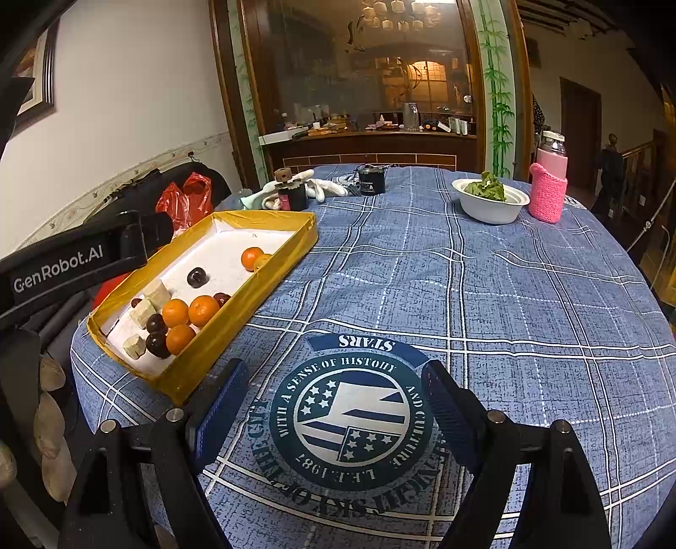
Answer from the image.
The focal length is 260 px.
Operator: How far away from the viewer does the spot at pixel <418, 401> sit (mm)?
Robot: 174 millimeters
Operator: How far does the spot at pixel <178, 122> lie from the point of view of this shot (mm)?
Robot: 1188 millimeters
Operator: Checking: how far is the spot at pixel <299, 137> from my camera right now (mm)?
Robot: 1235 millimeters
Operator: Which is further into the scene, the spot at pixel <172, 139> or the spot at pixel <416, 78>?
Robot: the spot at pixel <172, 139>
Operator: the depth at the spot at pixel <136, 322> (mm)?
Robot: 265 millimeters
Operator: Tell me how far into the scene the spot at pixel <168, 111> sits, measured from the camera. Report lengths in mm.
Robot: 1085 millimeters
